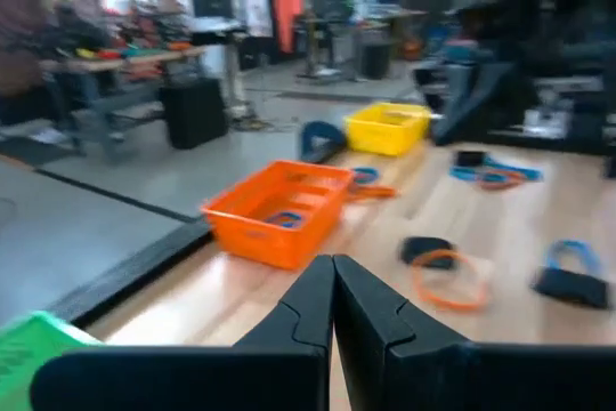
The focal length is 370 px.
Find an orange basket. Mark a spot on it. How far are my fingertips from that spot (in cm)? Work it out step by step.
Where the fingertips would meet: pixel (335, 273), depth: about 11.0 cm
Orange basket: pixel (297, 188), depth: about 47.8 cm
Forward = object depth - fingertip depth = 47.8 - 11.0 = 36.8 cm
Right of the fingertips: about -1.5 cm
Down from the fingertips: about -4.4 cm
Distance = sqrt(forward^2 + right^2 + down^2) = sqrt(36.8^2 + (-1.5)^2 + (-4.4)^2) = 37.1 cm
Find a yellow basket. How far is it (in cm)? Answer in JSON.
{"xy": [386, 127], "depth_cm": 61.3}
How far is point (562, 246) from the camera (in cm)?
37.5
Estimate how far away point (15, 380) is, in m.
0.239
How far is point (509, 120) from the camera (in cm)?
32.0
